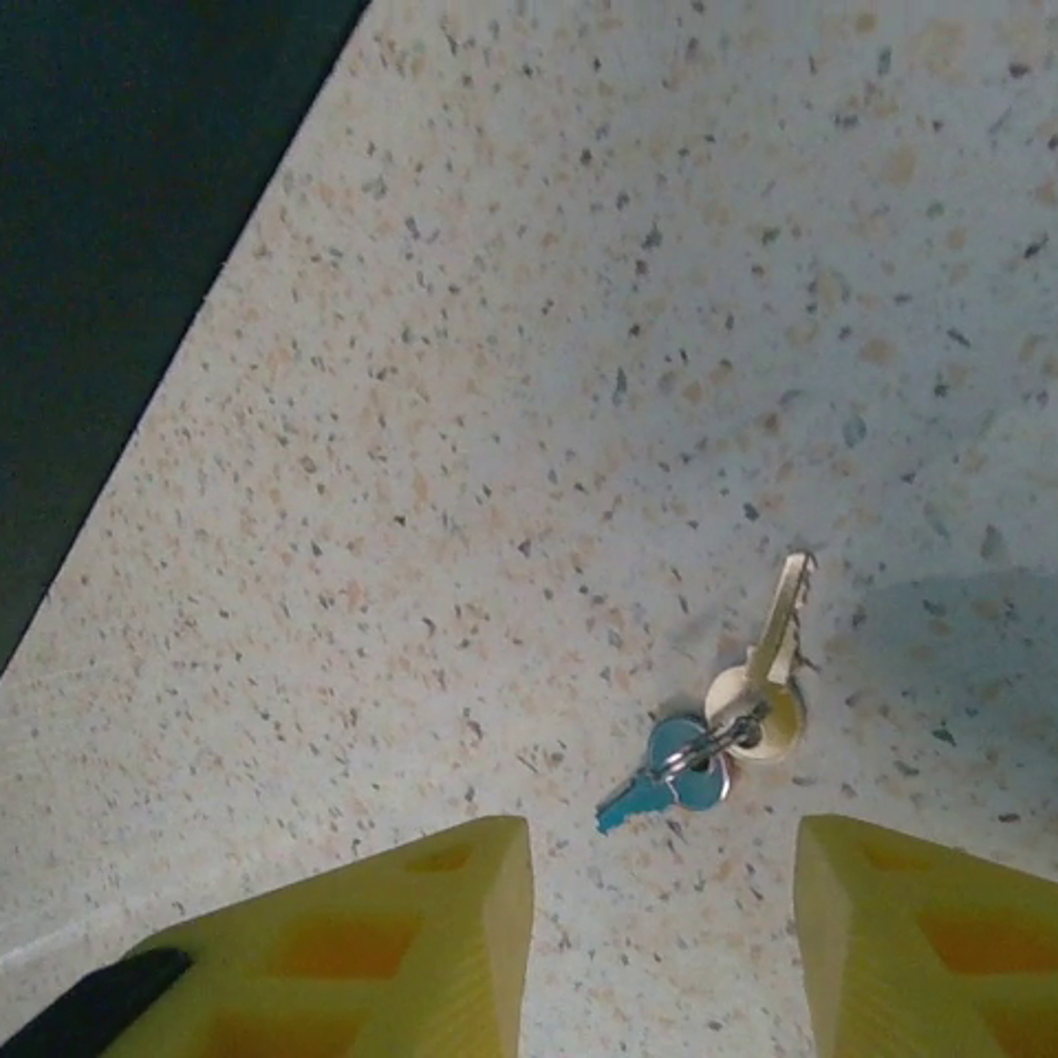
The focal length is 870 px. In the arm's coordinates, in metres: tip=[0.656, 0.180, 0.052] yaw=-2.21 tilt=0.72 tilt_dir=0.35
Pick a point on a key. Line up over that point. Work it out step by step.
Key: pixel (724, 715)
Spot straight below the gripper: (795, 773)
Error right in the picture ≈ -0.011 m
Error up in the picture ≈ 0.006 m
Picture right, in the arm's axes = (cos(yaw), sin(yaw)) = (cos(-2.21), sin(-2.21)) = (-0.597, -0.803)
Picture up, in the arm's axes = (-sin(yaw), cos(yaw)) = (0.803, -0.597)
Move = error right * picture right + error up * picture up = -0.011 * (-0.597, -0.803) + 0.006 * (0.803, -0.597) = (0.011, 0.005) m
Goal = tip + move = (0.656, 0.180) + (0.011, 0.005) = (0.667, 0.185) m
Distance to move = sqrt(0.011^2 + 0.005^2) = 0.012 m
Lined up to begin with (within 0.02 m)? 0.012 < 0.02, so yes
